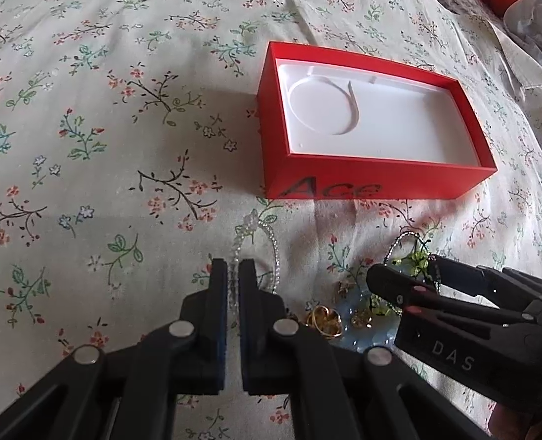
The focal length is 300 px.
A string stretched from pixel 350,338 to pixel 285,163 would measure 12 centimeters.
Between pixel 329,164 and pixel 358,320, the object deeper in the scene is pixel 358,320.
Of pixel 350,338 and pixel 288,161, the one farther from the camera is pixel 350,338.
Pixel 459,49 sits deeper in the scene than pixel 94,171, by 21 centimeters.
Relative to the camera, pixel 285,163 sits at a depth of 15 centimeters.
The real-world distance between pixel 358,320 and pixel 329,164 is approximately 10 centimeters.
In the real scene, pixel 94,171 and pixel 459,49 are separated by 54 centimeters, point to point.
